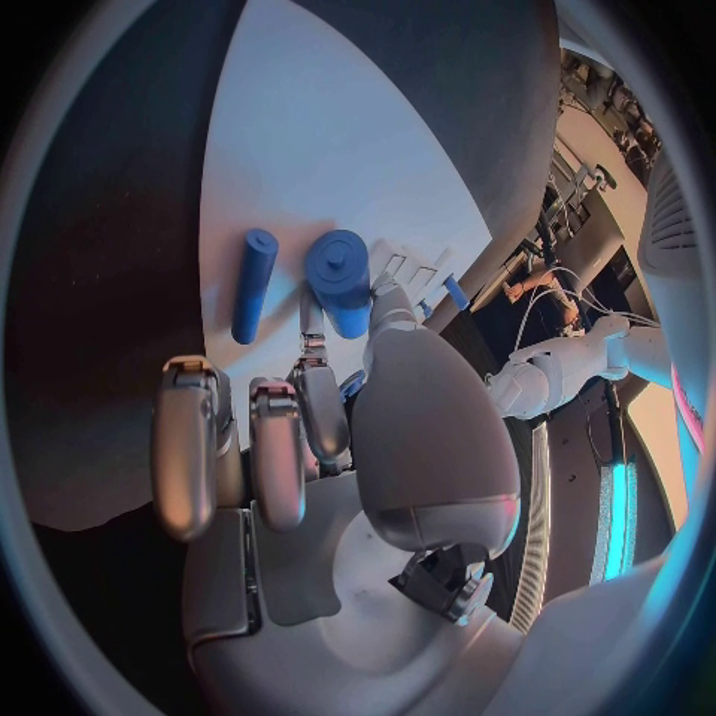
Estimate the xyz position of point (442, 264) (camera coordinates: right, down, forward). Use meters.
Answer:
(0.102, -0.085, 0.207)

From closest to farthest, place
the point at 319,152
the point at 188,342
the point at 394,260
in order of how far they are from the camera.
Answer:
1. the point at 319,152
2. the point at 188,342
3. the point at 394,260

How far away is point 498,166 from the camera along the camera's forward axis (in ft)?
0.422

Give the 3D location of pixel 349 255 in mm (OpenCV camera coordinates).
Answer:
(-1, -41, 96)

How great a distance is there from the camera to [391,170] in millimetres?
88

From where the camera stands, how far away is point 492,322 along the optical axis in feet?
6.872

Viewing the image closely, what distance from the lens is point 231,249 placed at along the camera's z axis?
72mm

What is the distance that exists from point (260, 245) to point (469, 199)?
0.184 m

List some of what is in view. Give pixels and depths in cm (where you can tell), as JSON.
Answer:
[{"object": "thicker blue cylinder", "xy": [345, 282]}, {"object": "blue rod", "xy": [254, 285], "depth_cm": 7.9}]

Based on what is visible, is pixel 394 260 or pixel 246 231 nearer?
pixel 246 231

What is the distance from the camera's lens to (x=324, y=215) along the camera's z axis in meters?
0.089

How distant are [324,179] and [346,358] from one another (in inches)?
8.05

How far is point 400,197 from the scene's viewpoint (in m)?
0.107

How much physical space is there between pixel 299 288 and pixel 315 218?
3.9 centimetres

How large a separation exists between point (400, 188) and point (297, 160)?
6.6cm

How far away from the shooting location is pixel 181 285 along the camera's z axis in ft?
0.221

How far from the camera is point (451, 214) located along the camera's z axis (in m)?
0.149

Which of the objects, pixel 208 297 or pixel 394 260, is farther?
pixel 394 260
